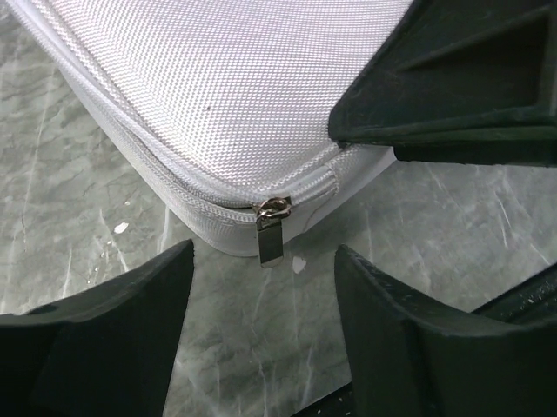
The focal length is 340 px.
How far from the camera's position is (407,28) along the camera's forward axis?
10.8cm

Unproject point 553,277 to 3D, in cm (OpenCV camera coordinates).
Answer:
(18.7, 4.5, 22.7)

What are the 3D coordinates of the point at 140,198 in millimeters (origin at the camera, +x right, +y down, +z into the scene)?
(-82, -7, 204)

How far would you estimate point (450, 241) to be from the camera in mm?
226

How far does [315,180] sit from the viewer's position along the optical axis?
0.441 ft

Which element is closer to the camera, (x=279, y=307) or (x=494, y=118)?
(x=494, y=118)

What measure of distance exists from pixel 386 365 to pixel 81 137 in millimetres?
213

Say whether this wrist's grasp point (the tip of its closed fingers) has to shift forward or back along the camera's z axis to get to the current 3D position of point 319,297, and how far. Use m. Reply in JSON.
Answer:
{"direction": "forward", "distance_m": 0.053}

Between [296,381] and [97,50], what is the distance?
0.598 feet

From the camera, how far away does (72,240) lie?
0.627ft

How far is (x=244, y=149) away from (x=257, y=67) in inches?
1.37

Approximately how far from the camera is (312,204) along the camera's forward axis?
0.471 feet

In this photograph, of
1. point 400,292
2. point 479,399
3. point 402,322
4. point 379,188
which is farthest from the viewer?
point 379,188

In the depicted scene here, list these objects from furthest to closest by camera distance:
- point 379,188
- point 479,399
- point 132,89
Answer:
point 379,188 > point 132,89 > point 479,399

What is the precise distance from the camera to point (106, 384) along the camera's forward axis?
75mm

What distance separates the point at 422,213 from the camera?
0.229 metres

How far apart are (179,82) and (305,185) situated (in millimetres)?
60

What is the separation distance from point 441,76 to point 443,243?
0.153 metres

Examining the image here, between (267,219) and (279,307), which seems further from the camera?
(279,307)

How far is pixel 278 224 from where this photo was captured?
0.132 meters

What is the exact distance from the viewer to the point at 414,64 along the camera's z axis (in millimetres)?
104

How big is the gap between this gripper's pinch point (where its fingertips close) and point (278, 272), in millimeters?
57

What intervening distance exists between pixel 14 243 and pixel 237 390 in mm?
147

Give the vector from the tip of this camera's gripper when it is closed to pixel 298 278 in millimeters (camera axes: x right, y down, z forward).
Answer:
(18, 23, 54)

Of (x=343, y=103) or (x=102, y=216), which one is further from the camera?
(x=102, y=216)

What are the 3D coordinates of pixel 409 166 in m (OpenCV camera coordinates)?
(0.093, -0.031, 0.238)

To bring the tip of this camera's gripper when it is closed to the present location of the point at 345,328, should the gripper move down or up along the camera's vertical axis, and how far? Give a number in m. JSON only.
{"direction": "down", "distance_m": 0.026}
